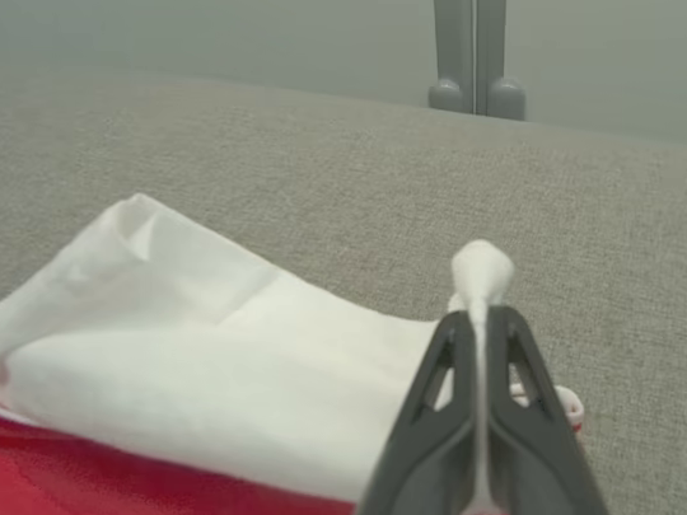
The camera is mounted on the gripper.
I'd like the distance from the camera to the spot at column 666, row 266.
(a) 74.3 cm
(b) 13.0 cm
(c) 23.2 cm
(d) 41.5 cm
(c)
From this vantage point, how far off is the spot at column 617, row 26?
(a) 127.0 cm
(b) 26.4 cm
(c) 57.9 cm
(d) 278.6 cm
(c)
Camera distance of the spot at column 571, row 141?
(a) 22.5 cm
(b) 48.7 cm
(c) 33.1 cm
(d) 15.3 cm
(c)
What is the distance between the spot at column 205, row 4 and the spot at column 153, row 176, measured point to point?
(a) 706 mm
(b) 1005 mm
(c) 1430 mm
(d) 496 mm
(d)
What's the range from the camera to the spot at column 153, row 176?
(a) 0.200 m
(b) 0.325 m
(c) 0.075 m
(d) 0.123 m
(b)
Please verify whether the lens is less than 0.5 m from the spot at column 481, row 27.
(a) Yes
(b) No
(b)
